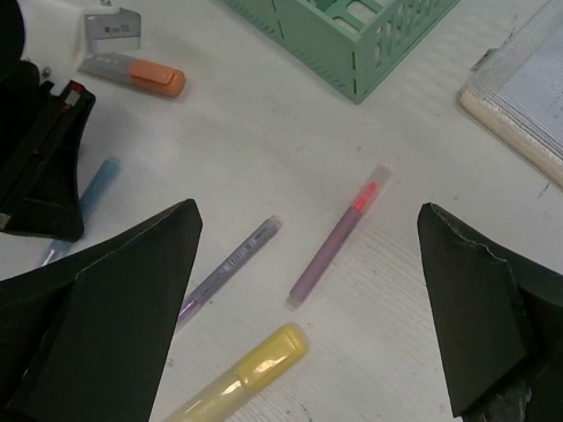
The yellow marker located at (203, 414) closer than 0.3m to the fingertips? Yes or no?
Yes.
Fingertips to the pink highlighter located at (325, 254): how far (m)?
0.184m.
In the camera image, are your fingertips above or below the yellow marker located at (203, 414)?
Above.
